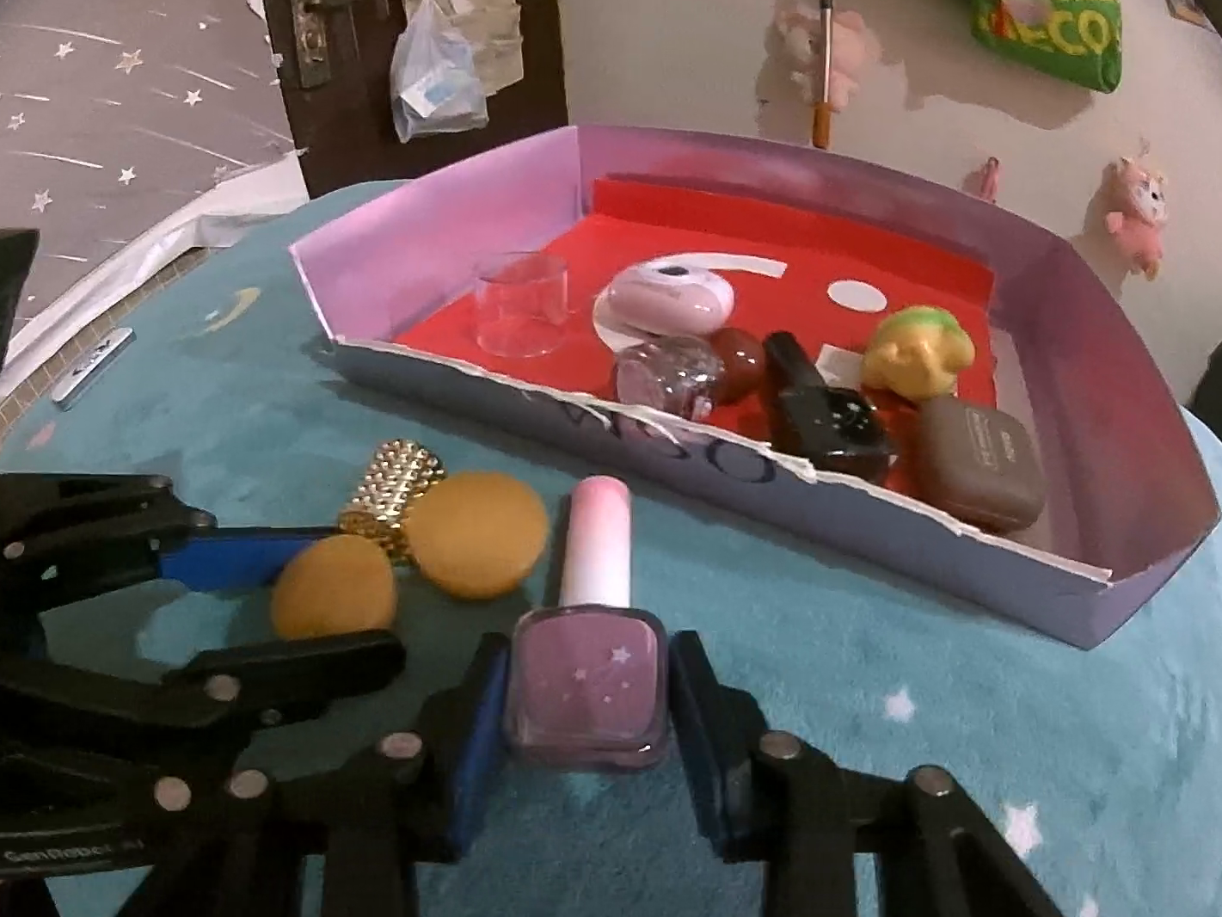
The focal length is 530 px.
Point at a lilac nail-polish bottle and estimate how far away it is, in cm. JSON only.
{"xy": [587, 663], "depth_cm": 10.8}
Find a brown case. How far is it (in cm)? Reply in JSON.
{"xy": [974, 458], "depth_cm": 13.3}
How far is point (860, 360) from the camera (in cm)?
19.8
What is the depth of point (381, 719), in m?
0.121
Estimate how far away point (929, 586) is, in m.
0.130
